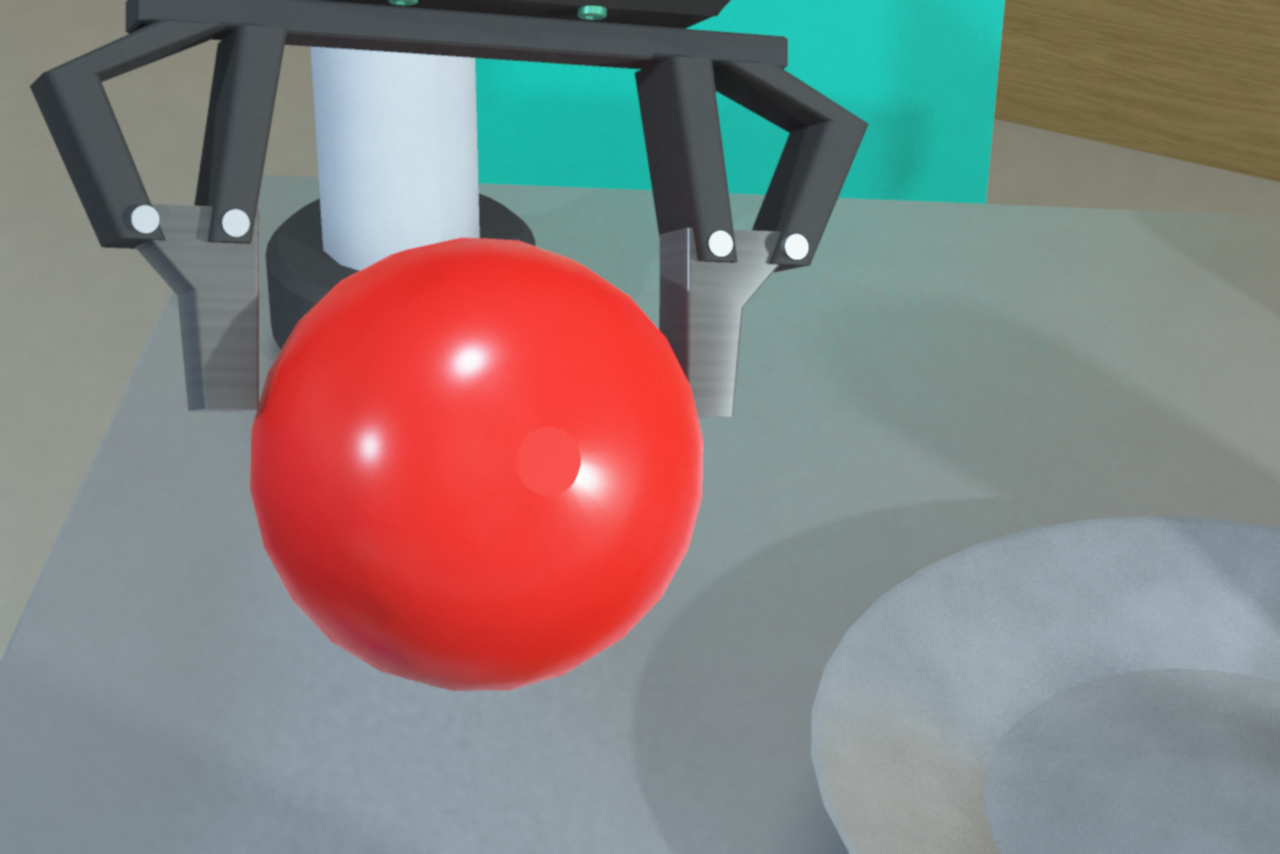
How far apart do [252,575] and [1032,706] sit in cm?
22.9

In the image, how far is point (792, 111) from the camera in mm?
469

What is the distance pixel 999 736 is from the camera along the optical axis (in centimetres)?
68.1

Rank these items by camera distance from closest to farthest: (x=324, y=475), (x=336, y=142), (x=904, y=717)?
(x=324, y=475) < (x=904, y=717) < (x=336, y=142)

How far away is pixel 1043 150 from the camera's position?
3.114 metres

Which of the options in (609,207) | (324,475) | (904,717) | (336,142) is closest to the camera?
(324,475)

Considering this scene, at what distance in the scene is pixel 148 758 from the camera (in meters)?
0.677

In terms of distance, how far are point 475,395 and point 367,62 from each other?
0.402m

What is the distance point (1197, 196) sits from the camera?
3014 millimetres

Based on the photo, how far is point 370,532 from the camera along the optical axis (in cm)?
40.9

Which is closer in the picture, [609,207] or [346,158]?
[346,158]

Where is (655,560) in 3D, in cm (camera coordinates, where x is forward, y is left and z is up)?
(42.6, -0.3, -2.2)

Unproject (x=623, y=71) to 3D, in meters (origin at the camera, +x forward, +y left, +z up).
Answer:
(2.066, 0.013, 0.288)

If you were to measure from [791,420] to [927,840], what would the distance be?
8.54 inches

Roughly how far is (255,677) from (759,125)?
142.7 cm

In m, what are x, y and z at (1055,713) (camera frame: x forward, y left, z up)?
(0.690, -0.112, -0.078)

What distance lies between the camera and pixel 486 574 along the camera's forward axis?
40.9cm

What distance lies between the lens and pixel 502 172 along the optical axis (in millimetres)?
2122

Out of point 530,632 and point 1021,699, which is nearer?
point 530,632

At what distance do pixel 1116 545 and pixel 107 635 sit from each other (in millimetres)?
288

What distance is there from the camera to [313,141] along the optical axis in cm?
311.4

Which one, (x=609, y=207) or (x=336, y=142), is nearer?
(x=336, y=142)

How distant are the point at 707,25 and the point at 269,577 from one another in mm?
1353
